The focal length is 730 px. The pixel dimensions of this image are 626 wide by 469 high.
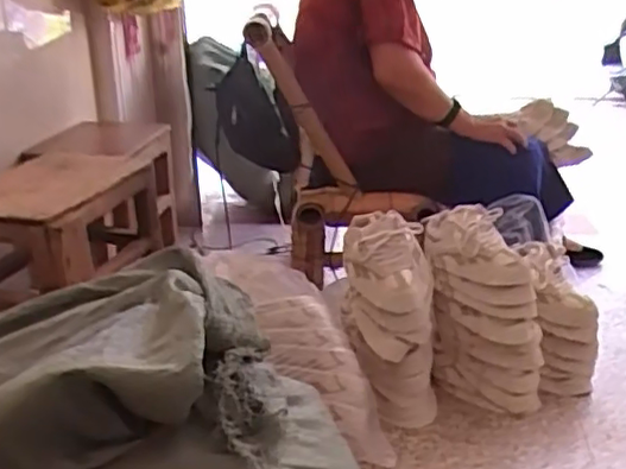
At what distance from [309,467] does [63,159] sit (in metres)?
0.76

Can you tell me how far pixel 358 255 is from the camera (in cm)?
129.6

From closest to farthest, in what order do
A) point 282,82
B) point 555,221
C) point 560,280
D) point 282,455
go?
point 282,455 → point 282,82 → point 560,280 → point 555,221

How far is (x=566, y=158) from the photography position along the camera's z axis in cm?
179.5

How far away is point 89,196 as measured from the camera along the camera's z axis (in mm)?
1168

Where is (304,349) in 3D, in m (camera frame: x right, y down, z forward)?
(-0.013, 0.188, 1.198)

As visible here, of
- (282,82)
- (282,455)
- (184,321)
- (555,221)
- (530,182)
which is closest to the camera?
(184,321)

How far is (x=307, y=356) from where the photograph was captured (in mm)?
1197

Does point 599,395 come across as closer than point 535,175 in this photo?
Yes

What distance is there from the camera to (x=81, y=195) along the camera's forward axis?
117.4cm

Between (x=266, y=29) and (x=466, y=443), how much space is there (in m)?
0.83

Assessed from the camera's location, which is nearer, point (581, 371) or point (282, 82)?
point (282, 82)

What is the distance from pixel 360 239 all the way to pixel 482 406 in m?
0.44

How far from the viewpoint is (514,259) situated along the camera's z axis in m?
1.37

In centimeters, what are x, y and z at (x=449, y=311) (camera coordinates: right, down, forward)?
(26.5, 15.0, 140.4)

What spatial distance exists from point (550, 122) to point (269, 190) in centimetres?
73.5

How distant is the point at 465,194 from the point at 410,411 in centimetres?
48.2

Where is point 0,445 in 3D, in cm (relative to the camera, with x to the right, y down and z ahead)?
(-30.3, 20.6, 73.2)

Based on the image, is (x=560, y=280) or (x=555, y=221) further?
(x=555, y=221)

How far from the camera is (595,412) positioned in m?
1.42

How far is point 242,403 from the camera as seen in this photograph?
2.758ft

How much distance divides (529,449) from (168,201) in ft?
3.01

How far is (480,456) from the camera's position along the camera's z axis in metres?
1.30
